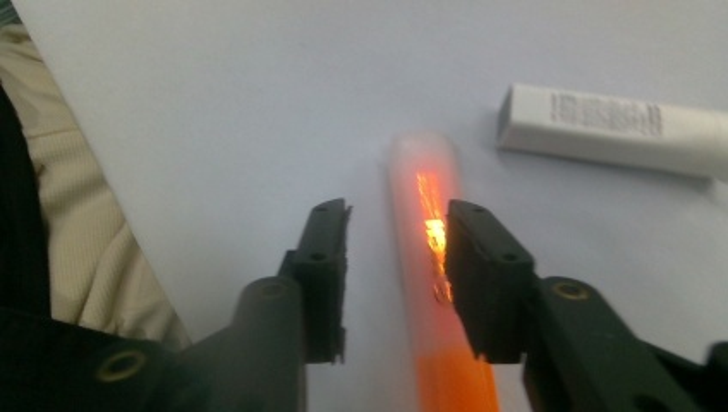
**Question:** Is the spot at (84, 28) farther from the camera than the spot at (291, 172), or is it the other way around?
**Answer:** the spot at (84, 28)

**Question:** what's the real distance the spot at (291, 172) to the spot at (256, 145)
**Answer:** 2.0 cm

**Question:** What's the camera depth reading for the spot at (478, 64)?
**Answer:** 16.9 cm

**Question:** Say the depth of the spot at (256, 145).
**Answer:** 15.8 cm

